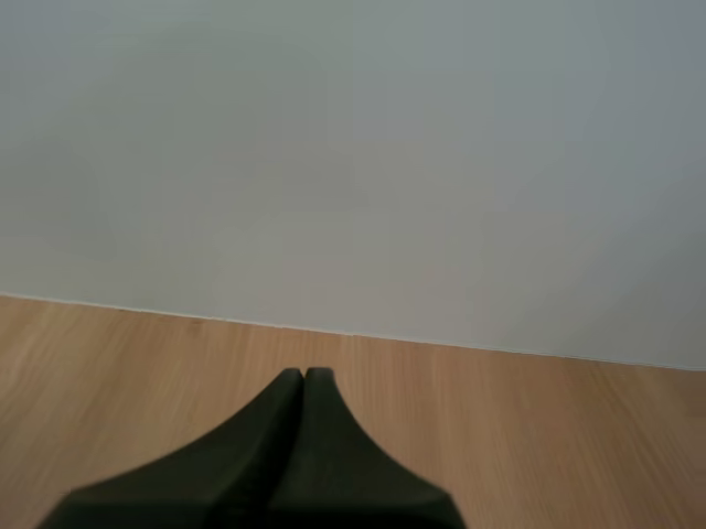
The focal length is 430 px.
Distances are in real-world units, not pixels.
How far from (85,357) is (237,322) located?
0.124m

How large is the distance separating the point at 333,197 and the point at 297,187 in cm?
2.6

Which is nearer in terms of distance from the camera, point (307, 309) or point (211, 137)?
point (211, 137)

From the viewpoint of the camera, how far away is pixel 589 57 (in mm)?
236

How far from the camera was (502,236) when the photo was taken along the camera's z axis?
1.052ft

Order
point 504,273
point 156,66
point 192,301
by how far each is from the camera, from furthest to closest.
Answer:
point 192,301 → point 504,273 → point 156,66

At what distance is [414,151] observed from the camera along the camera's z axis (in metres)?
0.277

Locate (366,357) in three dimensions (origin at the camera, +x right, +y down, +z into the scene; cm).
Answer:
(1.0, 7.9, 38.1)

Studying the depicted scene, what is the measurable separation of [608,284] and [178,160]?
0.345 metres

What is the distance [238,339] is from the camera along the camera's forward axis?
379 mm

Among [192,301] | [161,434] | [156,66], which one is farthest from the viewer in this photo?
[192,301]

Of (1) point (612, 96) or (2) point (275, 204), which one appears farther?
(2) point (275, 204)

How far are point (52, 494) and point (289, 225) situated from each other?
0.232 m

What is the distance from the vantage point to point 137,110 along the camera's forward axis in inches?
10.39

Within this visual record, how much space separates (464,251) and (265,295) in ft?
0.563

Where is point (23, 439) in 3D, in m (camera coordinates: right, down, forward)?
(-0.228, 0.117, 0.291)

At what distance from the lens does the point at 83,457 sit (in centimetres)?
28.6

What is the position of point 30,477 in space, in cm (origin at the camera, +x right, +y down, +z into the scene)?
(-21.0, 13.5, 27.4)

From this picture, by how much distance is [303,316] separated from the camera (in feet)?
1.269

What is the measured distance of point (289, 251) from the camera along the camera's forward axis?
13.27 inches

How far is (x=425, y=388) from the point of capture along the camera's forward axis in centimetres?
36.5

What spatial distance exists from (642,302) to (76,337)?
0.482 meters

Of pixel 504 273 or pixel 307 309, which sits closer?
pixel 504 273
